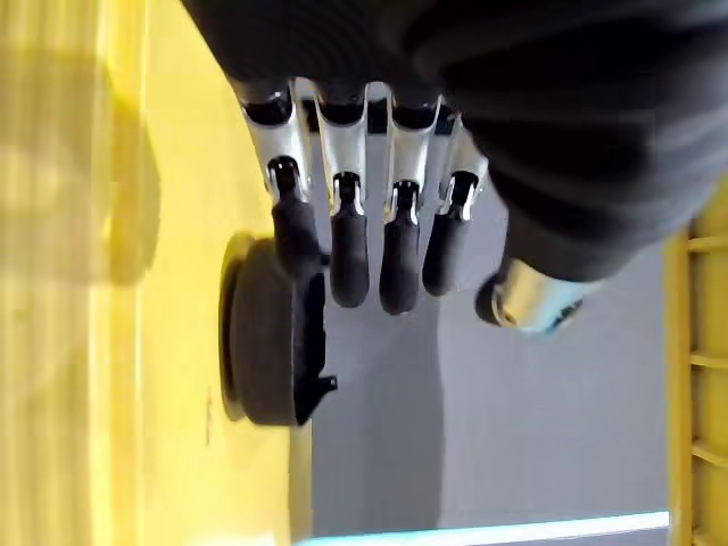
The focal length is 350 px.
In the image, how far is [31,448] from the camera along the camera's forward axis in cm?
10.2

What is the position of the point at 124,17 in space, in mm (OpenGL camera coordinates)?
(-90, 99, -124)

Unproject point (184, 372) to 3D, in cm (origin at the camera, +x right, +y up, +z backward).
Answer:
(-9.4, -3.9, -17.4)

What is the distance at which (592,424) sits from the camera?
28.91 inches

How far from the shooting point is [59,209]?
10.9 cm

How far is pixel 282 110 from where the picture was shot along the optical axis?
0.106 meters

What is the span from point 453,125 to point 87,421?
161 millimetres

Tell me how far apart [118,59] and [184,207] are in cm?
6.2

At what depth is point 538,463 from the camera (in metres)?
0.723

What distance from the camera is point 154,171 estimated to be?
0.482 ft

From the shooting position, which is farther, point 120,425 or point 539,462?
point 539,462

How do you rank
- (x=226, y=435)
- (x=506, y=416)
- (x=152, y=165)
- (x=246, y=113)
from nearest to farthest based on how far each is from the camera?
(x=246, y=113), (x=152, y=165), (x=226, y=435), (x=506, y=416)

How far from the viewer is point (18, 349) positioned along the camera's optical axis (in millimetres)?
100

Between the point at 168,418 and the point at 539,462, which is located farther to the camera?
the point at 539,462

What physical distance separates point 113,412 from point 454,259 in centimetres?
13.6

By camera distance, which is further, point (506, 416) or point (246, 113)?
point (506, 416)

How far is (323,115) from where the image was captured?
0.371 feet

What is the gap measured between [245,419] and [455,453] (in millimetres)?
576

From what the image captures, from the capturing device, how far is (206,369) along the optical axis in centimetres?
20.0

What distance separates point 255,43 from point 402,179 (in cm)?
7.4

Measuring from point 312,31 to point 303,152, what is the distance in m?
0.062

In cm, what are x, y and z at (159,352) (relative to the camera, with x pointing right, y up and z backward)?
(-9.3, -2.5, -15.2)

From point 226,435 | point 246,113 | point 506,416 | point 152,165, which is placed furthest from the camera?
point 506,416
